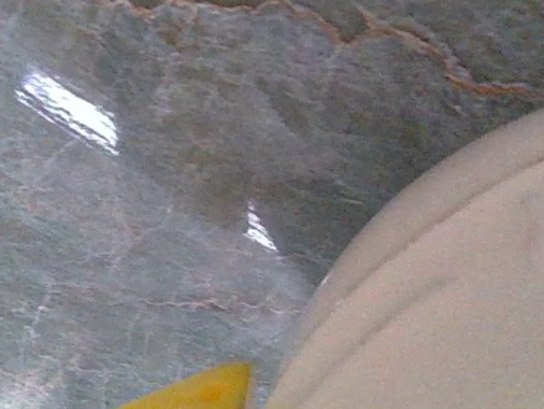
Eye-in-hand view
pixel 347,90 range from camera: 9.1 cm.
pixel 202,222 z distance from camera: 10.5 cm.
pixel 40,124 z-depth: 9.2 cm.
pixel 265,244 compared to pixel 25,38, nearer: Pixel 25,38.
pixel 535,100 depth estimate: 9.3 cm.
distance from camera to pixel 347,340: 6.3 cm.
